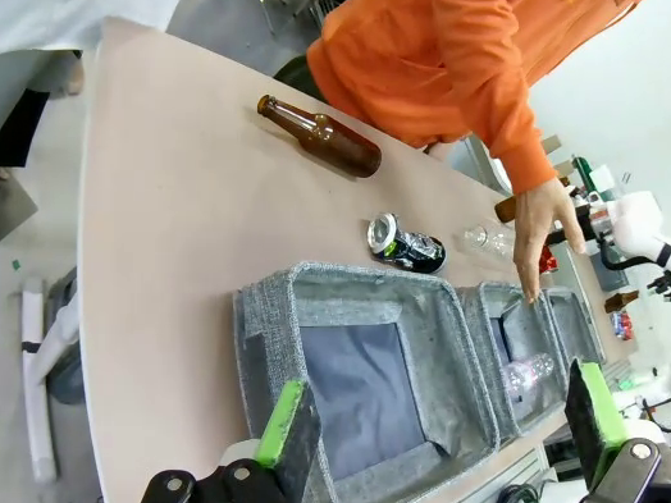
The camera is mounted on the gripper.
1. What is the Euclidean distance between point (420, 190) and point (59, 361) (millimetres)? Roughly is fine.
859 millimetres
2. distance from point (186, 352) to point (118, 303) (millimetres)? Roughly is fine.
70 millimetres
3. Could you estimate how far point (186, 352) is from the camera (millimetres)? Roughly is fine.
371 millimetres
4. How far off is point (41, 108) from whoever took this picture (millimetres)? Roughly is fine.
722 millimetres
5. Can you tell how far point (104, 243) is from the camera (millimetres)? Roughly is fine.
356 millimetres
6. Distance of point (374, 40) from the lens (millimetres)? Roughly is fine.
700 millimetres
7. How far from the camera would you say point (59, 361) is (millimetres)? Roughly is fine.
902 millimetres
